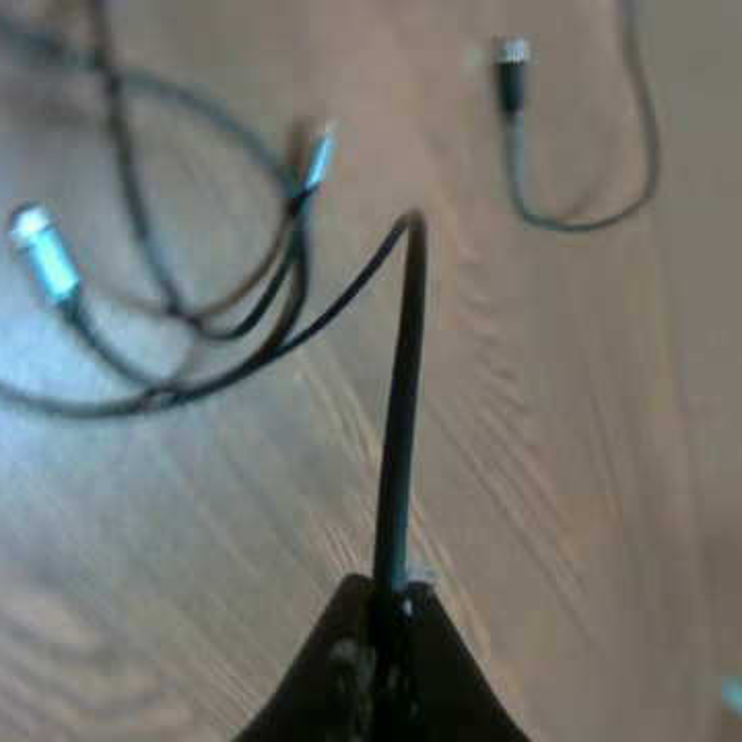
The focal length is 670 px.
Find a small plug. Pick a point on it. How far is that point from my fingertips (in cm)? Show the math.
Where the fingertips would meet: at (387, 609), depth ~ 9.5 cm
Small plug: at (31, 233), depth ~ 22.4 cm
Forward = object depth - fingertip depth = 22.4 - 9.5 = 12.9 cm
Right of the fingertips ~ -12.1 cm
Down from the fingertips ~ -8.1 cm
Straight-line distance = sqrt(forward**2 + right**2 + down**2) = sqrt(12.9**2 + (-12.1)**2 + (-8.1)**2) = 19.5 cm
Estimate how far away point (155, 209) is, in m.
0.256
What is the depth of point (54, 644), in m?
0.255
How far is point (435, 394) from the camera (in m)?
0.408
